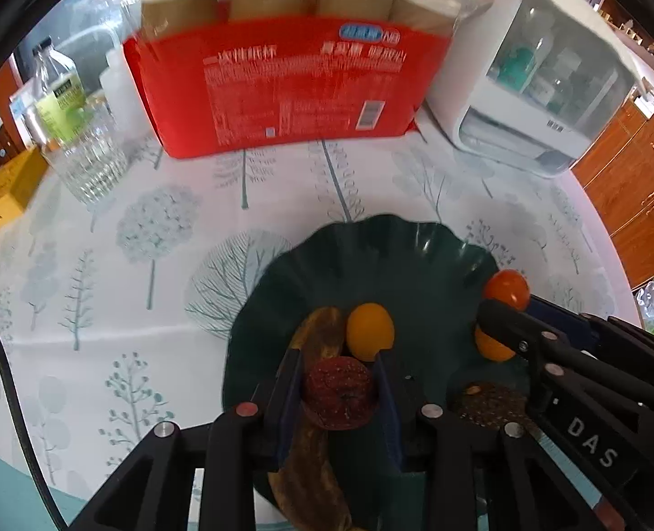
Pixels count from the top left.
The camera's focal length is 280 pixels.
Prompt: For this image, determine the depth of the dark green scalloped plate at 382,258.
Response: around 203 mm

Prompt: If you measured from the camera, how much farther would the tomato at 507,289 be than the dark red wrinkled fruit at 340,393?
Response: around 30 mm

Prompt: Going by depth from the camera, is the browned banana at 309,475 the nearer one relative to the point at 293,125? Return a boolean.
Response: true

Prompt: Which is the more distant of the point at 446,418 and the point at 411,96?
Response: the point at 411,96

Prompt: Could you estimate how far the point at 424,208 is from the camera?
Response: around 252 mm

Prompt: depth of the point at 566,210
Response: around 307 mm

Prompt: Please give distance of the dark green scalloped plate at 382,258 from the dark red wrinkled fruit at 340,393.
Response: around 127 mm

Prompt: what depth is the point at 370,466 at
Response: around 143 mm

